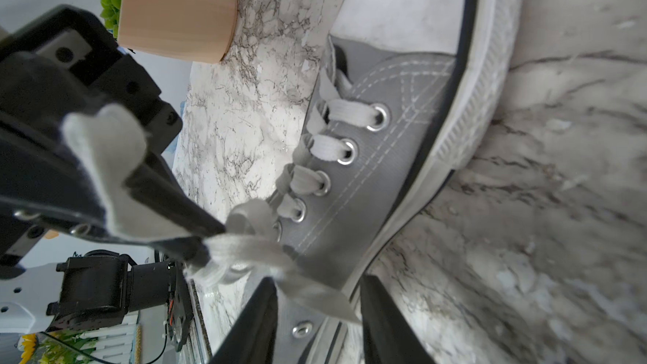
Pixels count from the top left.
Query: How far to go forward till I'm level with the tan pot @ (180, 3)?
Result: 0.268m.
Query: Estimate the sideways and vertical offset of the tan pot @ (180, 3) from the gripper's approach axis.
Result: Left by 0.159m, then up by 0.105m.
